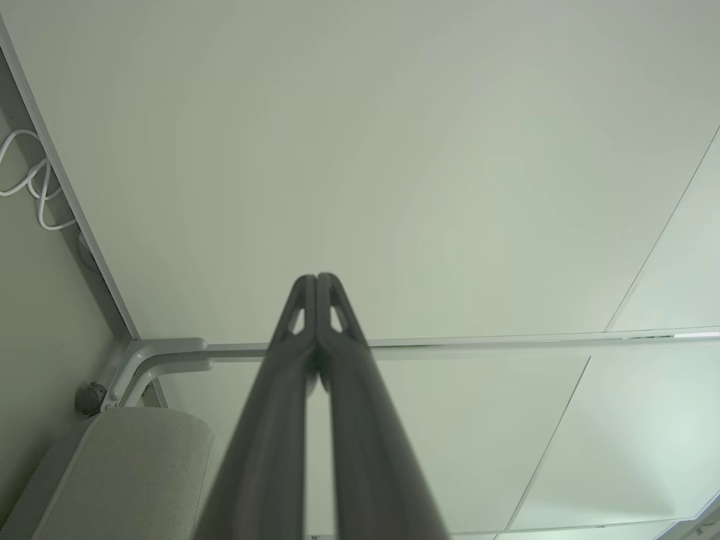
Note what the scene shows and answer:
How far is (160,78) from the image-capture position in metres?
0.54

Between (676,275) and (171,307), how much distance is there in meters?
1.17

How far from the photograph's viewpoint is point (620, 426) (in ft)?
3.93

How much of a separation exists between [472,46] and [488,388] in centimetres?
85.5

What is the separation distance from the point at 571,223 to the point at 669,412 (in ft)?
2.72

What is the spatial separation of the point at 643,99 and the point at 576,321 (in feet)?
1.71

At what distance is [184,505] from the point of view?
0.54 metres

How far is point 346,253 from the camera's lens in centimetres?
77.6

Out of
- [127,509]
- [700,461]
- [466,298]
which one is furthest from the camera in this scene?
[700,461]

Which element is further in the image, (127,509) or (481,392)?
(481,392)

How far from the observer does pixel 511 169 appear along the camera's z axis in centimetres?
69.7

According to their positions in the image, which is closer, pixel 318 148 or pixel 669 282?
pixel 318 148

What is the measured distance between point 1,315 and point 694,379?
164.3 cm

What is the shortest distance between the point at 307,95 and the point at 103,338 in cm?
75.8

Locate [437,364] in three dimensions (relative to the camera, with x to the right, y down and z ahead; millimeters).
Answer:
(204, 250, 998)

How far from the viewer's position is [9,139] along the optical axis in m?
0.56

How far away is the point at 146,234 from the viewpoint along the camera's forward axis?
70.3 centimetres

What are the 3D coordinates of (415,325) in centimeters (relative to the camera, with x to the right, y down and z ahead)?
(13.4, 13.4, 91.9)

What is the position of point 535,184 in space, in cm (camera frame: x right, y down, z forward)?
(33.3, -16.3, 72.0)

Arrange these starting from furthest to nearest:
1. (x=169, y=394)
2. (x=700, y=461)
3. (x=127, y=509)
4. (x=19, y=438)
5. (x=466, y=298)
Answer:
(x=700, y=461)
(x=169, y=394)
(x=466, y=298)
(x=19, y=438)
(x=127, y=509)

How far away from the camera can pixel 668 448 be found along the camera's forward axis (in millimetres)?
1302

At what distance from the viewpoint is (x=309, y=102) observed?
23.19 inches

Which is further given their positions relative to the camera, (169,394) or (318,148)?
(169,394)
